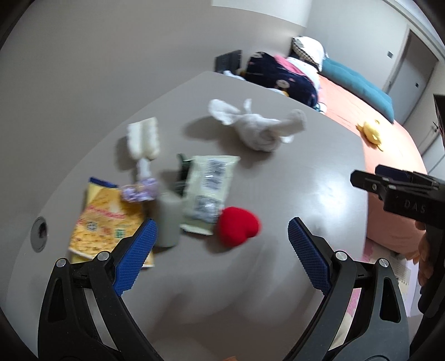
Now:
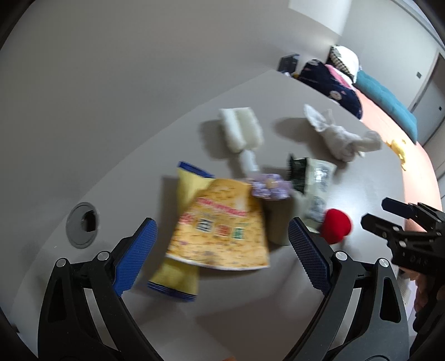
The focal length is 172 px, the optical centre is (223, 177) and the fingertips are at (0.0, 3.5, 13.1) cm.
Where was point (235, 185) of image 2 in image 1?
[109, 192]
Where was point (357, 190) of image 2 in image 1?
[279, 181]
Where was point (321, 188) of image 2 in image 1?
[210, 185]
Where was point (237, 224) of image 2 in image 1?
[116, 225]
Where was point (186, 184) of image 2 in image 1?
[89, 195]
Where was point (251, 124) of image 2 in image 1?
[148, 133]
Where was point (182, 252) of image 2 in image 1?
[78, 246]
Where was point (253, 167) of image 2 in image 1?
[146, 174]
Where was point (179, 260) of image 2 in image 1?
[76, 253]
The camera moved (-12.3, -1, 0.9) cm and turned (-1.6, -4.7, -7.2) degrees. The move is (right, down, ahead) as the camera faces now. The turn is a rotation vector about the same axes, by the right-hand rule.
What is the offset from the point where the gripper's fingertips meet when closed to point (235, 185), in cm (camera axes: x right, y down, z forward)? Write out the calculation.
Same point in image 1: (109, 192)
Lens distortion: too large to triangulate
Estimated depth ≈ 15.7 cm
Right of the camera = (x − centre x) × depth / focal length = (235 − 223) × 15.7 / 172 = 1.1 cm
Down from the camera = (y − centre y) × depth / focal length = (185 − 177) × 15.7 / 172 = 0.7 cm
From the fingertips = (right, down, depth) − fingertips = (1.1, 0.7, 15.7) − (0.0, 3.5, 13.1) = (1.1, -2.8, 2.6) cm
Between the fingers? no
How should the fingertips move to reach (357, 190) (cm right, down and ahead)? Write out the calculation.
Same point in image 1: (279, 181)
Lens distortion: too large to triangulate
Estimated depth ≈ 23.0 cm
Right of the camera ≈ 23.3 cm
Down from the camera ≈ 2.3 cm
From the fingertips = (right, down, depth) − fingertips = (23.3, 2.3, 23.0) − (0.0, 3.5, 13.1) = (23.3, -1.2, 9.9) cm
Between the fingers? no
